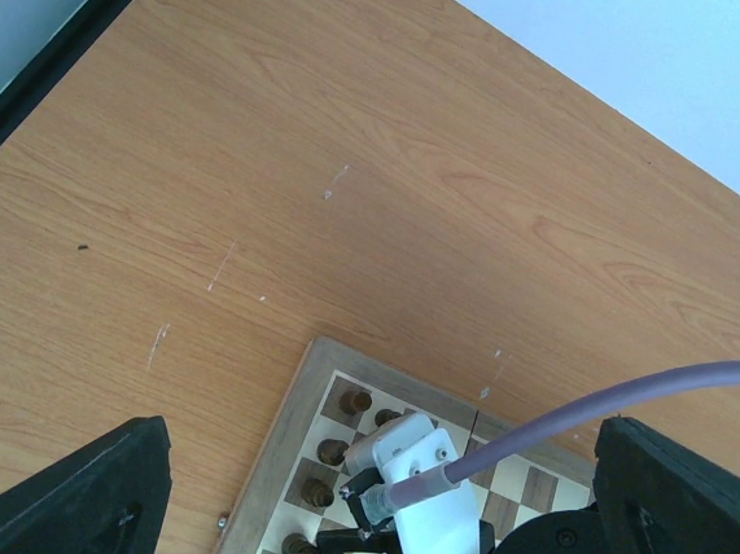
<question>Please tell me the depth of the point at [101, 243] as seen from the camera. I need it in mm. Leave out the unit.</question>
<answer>370</answer>
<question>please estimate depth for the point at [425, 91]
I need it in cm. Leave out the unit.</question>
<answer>50.3</answer>
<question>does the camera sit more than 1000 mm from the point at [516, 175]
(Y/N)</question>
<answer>N</answer>
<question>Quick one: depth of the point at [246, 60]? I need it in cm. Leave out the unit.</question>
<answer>44.7</answer>
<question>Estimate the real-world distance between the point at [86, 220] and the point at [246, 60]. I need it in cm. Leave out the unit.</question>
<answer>19.6</answer>
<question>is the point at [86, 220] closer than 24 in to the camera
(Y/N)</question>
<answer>Y</answer>
